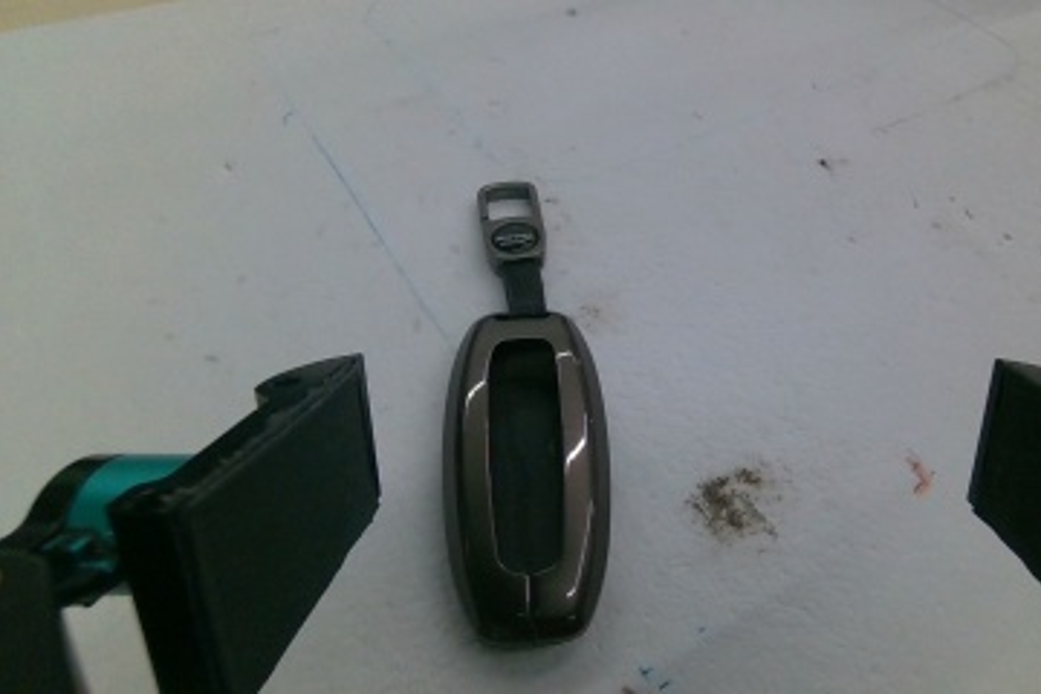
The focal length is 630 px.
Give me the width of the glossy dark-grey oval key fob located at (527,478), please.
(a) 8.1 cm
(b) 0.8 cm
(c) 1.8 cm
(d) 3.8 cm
d
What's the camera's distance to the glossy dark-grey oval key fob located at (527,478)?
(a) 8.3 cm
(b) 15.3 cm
b
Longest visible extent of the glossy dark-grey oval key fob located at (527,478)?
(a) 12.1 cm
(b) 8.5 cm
b
